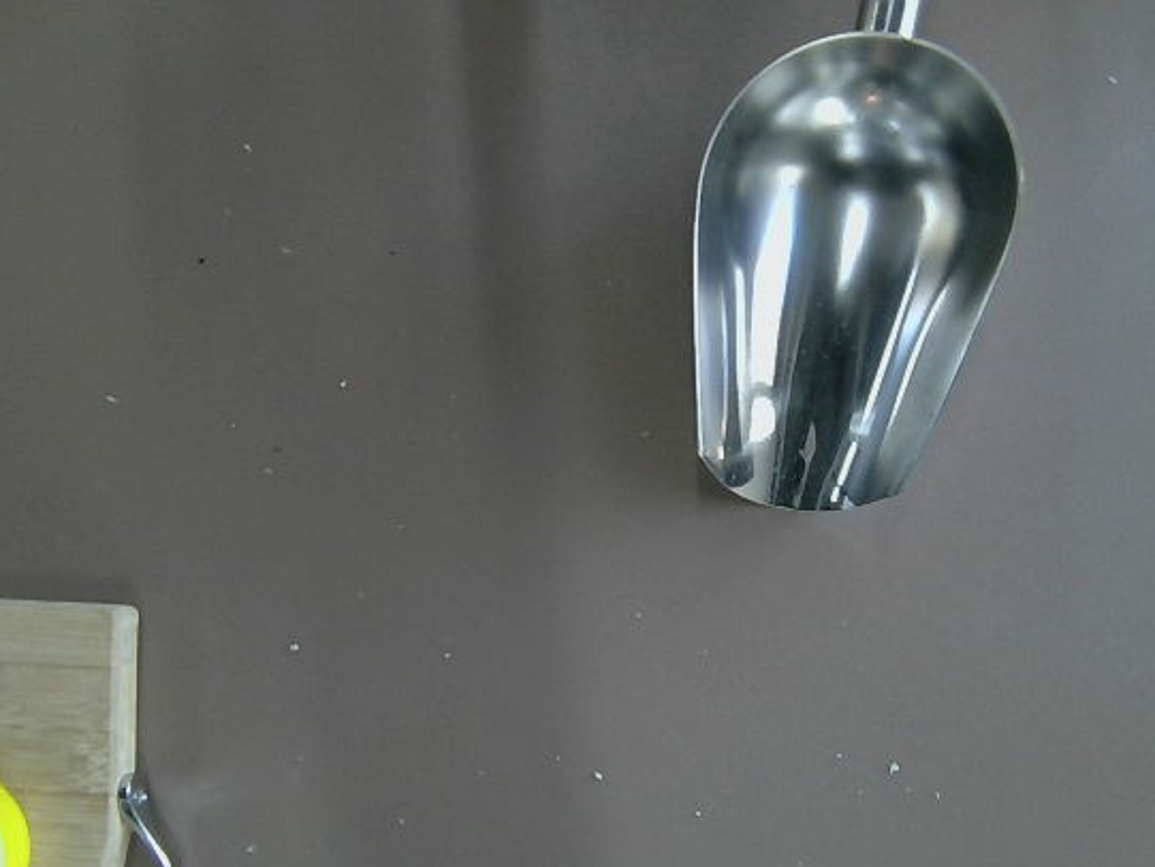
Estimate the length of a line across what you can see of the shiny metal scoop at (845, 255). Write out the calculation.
Actual span ≈ 9.5 cm
Edges: (694, 255), (1004, 255)
Span in the image = 1004 - 694 = 310 px
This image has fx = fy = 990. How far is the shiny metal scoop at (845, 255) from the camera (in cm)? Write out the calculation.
Depth = focal length × actual span / span in the image = 990 × 9.5 / 310 = 30.3 cm
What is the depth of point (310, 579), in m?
0.355
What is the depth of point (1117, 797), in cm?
33.8
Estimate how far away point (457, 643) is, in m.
0.352
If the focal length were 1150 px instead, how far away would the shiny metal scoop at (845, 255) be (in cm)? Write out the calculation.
Depth = focal length × actual span / span in the image = 1150 × 9.5 / 310 = 35.2 cm
